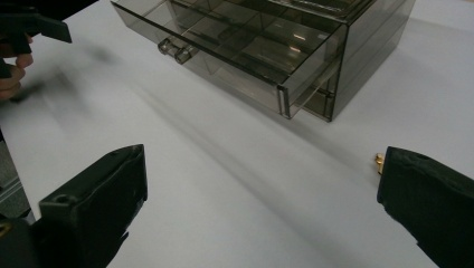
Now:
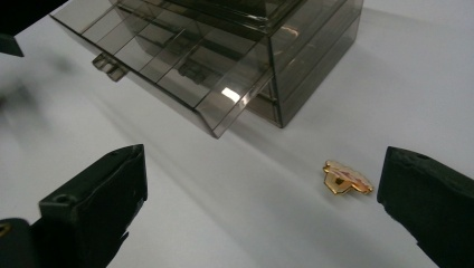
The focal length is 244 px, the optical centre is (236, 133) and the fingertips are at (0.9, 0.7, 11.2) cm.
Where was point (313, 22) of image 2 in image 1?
[374, 21]
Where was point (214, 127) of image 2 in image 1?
[289, 106]
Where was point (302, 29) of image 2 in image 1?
[366, 26]
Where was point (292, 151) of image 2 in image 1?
[341, 143]
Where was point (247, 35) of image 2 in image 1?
[319, 26]
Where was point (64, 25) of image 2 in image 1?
[123, 8]
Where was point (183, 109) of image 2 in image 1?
[263, 87]
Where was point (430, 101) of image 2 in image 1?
out of view
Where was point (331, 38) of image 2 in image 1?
[382, 40]
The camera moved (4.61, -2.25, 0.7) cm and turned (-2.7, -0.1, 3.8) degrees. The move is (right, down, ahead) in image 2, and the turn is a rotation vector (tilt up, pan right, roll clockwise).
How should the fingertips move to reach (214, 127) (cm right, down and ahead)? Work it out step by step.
In image 1: (289, 106)
Lens distortion: small
With the camera's turn undone = (289, 106) rotated by (2.7, 0.1, -3.8) degrees = (288, 91)
Shift in x = 288 - 214 = 74 px
Pixels from centre = 288 - 236 = 52 px
Depth = (focal length * move right - pixels from centre * move ahead) / shift = (244 * 4.61 - 52 * 0.7) / 74 = (1124.84 - 36.4) / 74 = 1088.44 / 74 = 14.7 cm
Right of the camera = (x - centre x) * depth / focal length = (214 - 236) * 14.7 / 244 = -1.3 cm
Down from the camera = (y - centre y) * depth / focal length = (127 - 133) * 14.7 / 244 = -0.4 cm
Offset = (right, down, depth) - fingertips = (-1.3, -0.4, 14.7) - (0.9, 0.7, 11.2) = (-2.2, -1.1, 3.5) cm
Between the fingers? no
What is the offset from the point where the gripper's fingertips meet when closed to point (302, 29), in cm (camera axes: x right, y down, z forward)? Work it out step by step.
In image 1: (366, 26)
Lens distortion: small
With the camera's turn undone = (366, 26) rotated by (2.7, 0.1, -3.8) degrees = (362, 3)
Shift in x = 362 - 302 = 60 px
Pixels from centre = 362 - 236 = 126 px
Depth = (focal length * move right - pixels from centre * move ahead) / shift = (244 * 4.61 - 126 * 0.7) / 60 = (1124.84 - 88.2) / 60 = 1036.64 / 60 = 17.3 cm
Right of the camera = (x - centre x) * depth / focal length = (302 - 236) * 17.3 / 244 = 4.7 cm
Down from the camera = (y - centre y) * depth / focal length = (29 - 133) * 17.3 / 244 = -7.4 cm
Offset = (right, down, depth) - fingertips = (4.7, -7.4, 17.3) - (0.9, 0.7, 11.2) = (3.8, -8.1, 6.1) cm
Between the fingers? no
